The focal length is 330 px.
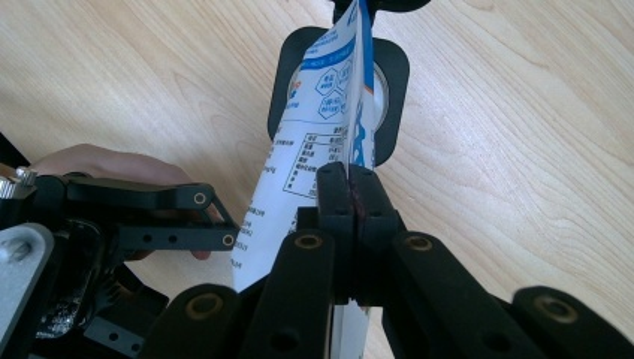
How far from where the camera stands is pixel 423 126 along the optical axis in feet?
0.860

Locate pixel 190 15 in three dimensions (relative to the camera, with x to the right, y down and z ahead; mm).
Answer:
(-102, -133, 262)

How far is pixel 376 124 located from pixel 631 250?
25.1 centimetres

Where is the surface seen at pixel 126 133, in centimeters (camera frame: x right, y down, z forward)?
(-15.7, -3.7, 26.6)

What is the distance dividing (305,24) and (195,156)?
0.139m

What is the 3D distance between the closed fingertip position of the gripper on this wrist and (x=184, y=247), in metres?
0.076

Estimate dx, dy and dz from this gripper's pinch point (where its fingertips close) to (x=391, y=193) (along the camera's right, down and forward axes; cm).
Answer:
(5.2, 0.5, 15.2)

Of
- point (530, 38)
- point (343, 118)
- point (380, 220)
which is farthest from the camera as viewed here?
point (530, 38)

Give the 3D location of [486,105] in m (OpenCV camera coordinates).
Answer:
(0.137, -0.060, 0.261)

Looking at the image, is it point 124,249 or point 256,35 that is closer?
point 124,249

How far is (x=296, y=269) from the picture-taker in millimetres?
64

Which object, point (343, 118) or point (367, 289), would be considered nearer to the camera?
point (367, 289)

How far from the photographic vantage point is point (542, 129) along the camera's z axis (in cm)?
26.1

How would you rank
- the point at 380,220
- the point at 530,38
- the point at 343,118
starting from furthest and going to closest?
the point at 530,38 → the point at 343,118 → the point at 380,220

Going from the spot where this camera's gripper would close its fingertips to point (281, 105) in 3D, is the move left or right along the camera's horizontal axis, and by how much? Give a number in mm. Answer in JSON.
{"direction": "left", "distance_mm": 28}

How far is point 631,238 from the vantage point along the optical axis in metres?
0.262

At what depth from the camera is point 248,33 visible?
262 millimetres

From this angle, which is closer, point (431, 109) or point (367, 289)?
point (367, 289)

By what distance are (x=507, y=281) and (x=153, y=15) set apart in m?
0.362

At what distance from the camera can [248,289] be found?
0.218 ft

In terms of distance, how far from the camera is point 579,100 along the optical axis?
0.853 ft

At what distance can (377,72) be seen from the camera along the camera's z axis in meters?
0.187

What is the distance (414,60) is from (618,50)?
0.530 ft

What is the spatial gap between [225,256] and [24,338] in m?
0.179

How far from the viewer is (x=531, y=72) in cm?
26.0

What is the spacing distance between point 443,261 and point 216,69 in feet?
0.814

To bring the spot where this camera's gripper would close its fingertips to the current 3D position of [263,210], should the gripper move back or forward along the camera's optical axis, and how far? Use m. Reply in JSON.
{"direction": "forward", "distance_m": 0.030}
